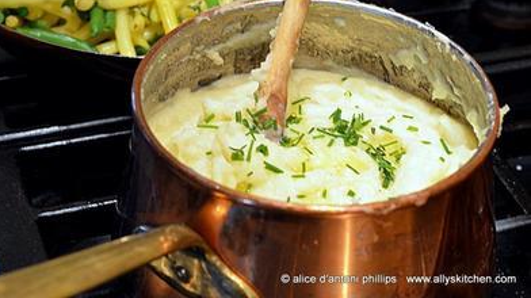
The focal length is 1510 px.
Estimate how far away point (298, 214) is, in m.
0.677
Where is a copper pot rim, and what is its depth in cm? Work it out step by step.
Location: (319, 209)
Opposite edges: (132, 103), (495, 138)
Size in pixels = √((495 - 132)² + (138 - 103)²) = 365 px
Actual size ≈ 16.7 cm
Depth = focal length · actual size / size in pixels = 1510 · 16.7 / 365 = 69.1 cm
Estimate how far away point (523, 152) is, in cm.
95.6
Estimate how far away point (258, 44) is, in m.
0.847
